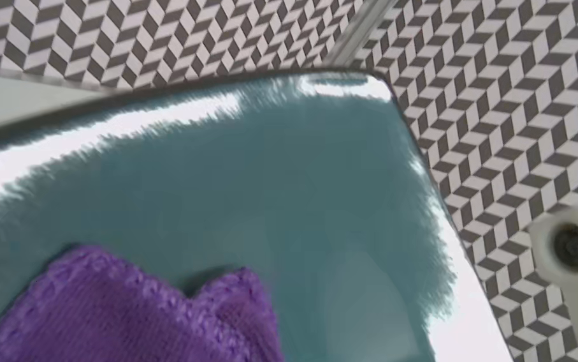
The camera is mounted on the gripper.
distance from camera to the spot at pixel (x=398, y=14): 76.0 cm.
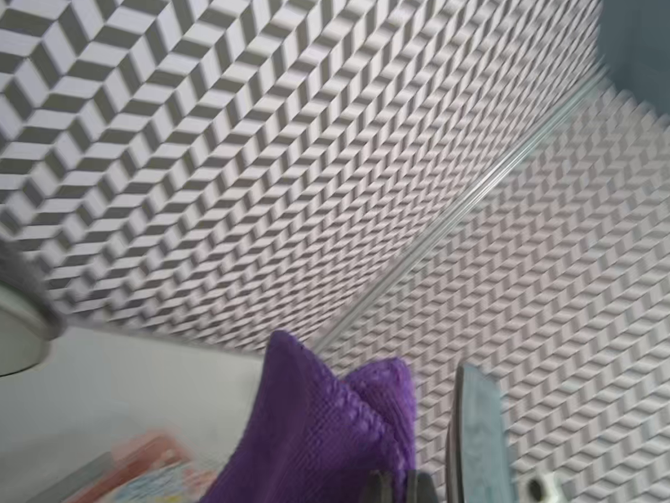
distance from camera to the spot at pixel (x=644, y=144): 72.0 cm.
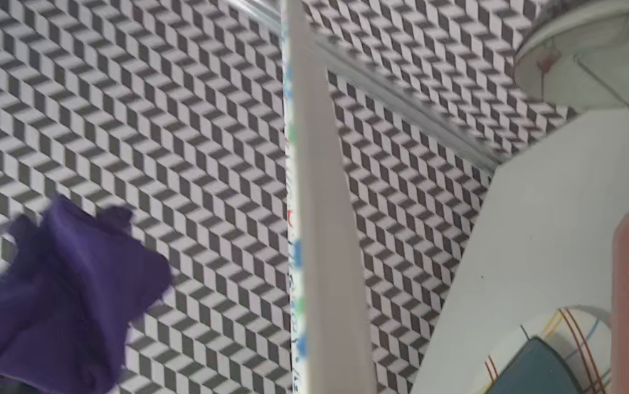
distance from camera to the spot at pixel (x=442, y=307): 73.4 cm.
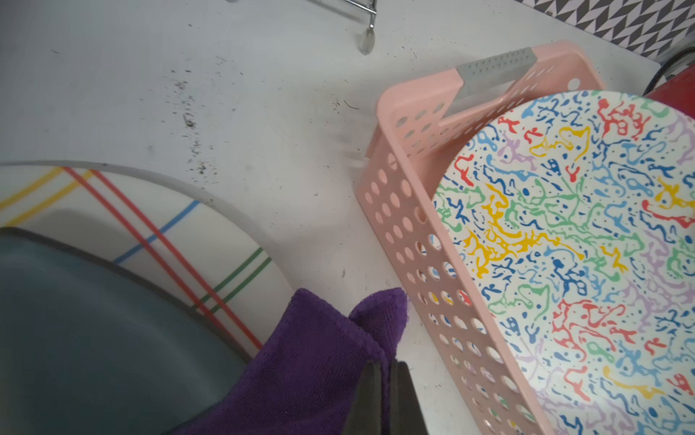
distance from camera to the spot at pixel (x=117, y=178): 14.2 cm.
